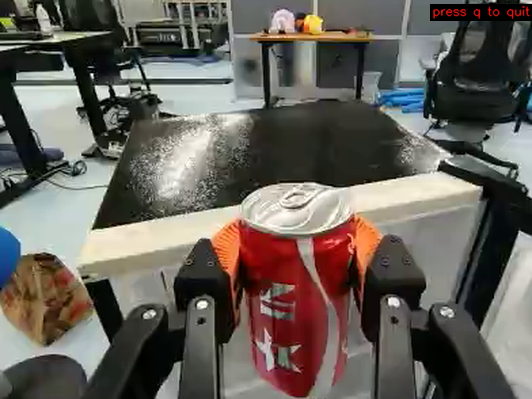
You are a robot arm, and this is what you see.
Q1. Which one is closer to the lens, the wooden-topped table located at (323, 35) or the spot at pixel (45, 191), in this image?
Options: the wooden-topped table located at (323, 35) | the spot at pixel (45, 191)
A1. the spot at pixel (45, 191)

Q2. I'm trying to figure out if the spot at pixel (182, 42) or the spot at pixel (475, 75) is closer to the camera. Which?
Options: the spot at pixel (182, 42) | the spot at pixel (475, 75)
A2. the spot at pixel (475, 75)

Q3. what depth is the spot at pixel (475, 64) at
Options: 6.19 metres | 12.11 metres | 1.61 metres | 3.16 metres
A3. 1.61 metres

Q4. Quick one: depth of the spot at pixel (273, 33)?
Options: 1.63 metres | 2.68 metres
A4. 2.68 metres

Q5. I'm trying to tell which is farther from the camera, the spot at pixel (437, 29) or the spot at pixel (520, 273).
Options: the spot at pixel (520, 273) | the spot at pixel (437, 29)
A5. the spot at pixel (437, 29)

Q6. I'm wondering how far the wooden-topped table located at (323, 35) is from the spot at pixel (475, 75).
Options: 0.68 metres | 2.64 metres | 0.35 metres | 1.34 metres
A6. 1.34 metres

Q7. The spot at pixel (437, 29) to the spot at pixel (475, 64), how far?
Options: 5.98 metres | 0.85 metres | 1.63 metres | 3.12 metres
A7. 1.63 metres

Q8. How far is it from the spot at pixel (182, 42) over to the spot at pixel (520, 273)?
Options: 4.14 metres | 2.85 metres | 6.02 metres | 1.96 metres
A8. 6.02 metres

